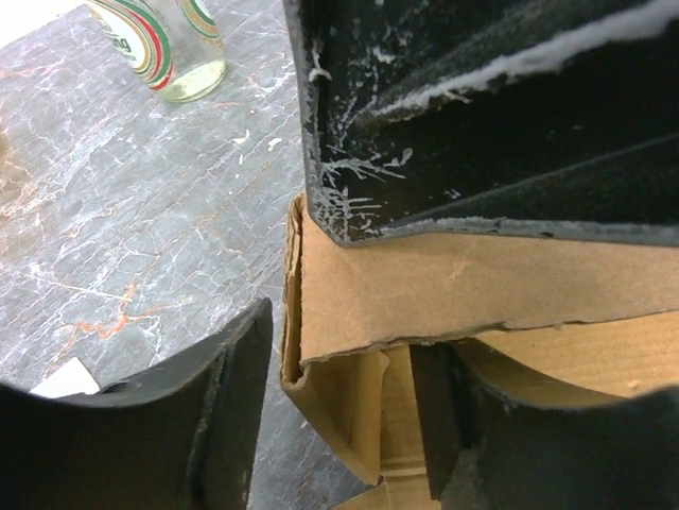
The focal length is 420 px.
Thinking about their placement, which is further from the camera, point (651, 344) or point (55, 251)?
point (55, 251)

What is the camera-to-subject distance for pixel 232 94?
0.292 metres

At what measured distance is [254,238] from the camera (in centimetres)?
22.0

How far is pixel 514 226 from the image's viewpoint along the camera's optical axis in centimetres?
5.8

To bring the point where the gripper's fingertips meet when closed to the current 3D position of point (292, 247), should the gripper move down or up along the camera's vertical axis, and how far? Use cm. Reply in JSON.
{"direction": "up", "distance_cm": 2.2}

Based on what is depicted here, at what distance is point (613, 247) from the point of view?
0.267 feet

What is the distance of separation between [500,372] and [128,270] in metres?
0.210

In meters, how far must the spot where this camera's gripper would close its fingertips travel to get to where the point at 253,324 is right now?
0.039

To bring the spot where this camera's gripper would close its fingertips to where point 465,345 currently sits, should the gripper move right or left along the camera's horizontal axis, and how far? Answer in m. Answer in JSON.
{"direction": "right", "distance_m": 0.030}

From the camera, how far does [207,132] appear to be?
10.86 inches

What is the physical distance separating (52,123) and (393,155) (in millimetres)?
364

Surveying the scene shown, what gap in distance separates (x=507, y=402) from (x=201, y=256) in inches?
7.52

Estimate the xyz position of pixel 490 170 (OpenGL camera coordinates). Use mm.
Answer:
(20, 12, -58)

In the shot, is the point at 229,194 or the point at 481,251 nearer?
the point at 481,251

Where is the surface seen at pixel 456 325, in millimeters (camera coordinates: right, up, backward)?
(21, -13, -80)

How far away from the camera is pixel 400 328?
8.1 centimetres

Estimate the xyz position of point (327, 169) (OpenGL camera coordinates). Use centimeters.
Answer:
(-0.3, 1.5, -7.4)

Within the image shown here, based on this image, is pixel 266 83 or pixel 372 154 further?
pixel 266 83

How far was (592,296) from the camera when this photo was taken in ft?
0.255

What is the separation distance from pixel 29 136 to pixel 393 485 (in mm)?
364

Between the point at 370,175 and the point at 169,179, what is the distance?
0.224 metres

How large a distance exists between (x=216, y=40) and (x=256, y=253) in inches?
6.57

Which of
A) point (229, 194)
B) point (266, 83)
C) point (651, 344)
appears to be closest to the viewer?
point (651, 344)

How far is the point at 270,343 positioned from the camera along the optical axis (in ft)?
0.475

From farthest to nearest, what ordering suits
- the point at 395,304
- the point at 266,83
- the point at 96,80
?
1. the point at 96,80
2. the point at 266,83
3. the point at 395,304

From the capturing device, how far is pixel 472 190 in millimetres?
64

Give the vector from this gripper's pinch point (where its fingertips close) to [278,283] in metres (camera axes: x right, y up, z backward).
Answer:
(-0.031, 0.006, -0.054)
